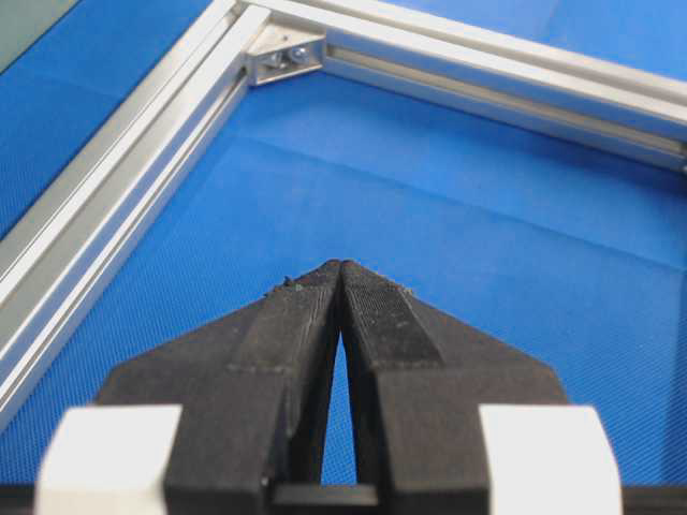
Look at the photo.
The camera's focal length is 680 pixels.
Quick one: depth of pixel (327, 236), in inches? 11.1 in
Compute the depth of pixel (530, 442) in camera coordinates. (in inches) 2.6 in
What is the true 3D distance from pixel (247, 130) to pixel (327, 236), in inches? 2.9 in
